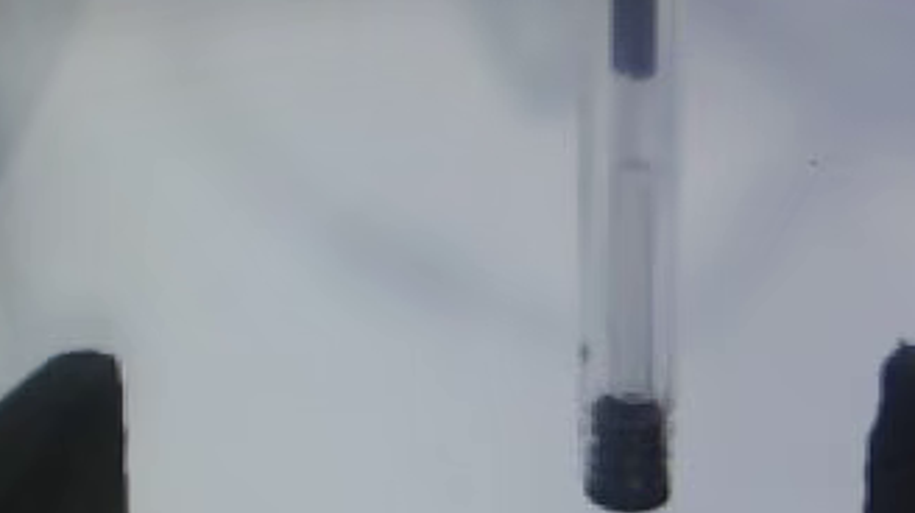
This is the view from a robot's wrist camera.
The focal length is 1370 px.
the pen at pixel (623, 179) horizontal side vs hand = right
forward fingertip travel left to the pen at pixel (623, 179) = 223 mm
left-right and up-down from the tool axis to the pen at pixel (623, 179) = 35 mm to the right / 78 mm down
